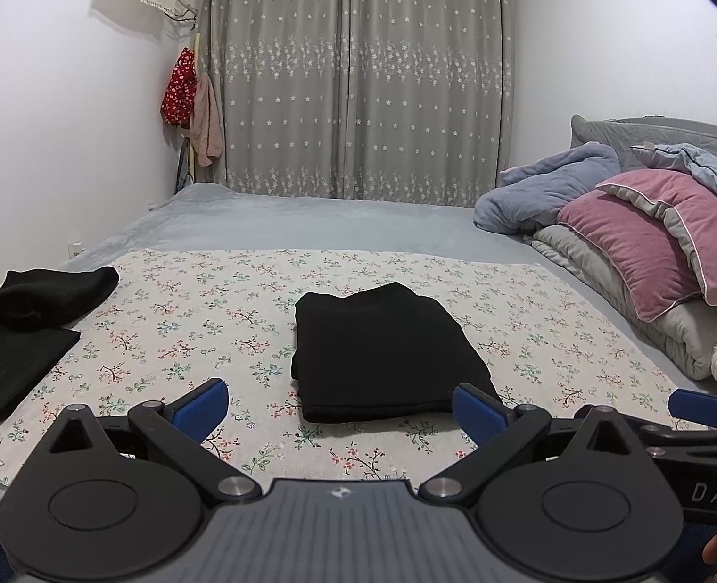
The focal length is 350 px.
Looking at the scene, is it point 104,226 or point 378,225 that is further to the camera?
point 104,226

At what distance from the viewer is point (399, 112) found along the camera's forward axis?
86.74 inches

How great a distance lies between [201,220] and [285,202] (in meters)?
0.406

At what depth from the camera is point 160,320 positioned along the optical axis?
0.516 m

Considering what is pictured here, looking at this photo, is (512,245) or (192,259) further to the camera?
(512,245)

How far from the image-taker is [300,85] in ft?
6.915

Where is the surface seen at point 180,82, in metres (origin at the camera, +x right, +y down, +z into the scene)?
(-1.245, -1.502, 1.918)

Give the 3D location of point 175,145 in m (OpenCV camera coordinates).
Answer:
(-1.385, -1.125, 2.233)

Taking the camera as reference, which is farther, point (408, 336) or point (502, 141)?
point (502, 141)

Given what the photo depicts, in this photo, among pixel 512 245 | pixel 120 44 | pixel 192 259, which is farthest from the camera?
pixel 120 44

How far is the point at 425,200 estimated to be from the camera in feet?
8.133

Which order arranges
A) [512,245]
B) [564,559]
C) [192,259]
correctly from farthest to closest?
[512,245] > [192,259] > [564,559]

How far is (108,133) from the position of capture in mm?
1437

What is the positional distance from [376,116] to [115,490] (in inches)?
98.89

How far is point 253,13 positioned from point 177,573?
281.7 centimetres

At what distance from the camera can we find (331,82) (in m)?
2.099

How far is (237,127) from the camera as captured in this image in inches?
87.93

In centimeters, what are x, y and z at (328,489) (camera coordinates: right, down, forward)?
(-0.5, 3.8, 5.9)

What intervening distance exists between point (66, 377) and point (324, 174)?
89.12 inches

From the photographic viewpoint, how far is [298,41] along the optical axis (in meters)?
1.960

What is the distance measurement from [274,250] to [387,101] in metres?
1.868

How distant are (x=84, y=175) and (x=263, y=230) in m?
1.240

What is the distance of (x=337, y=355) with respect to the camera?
411 millimetres
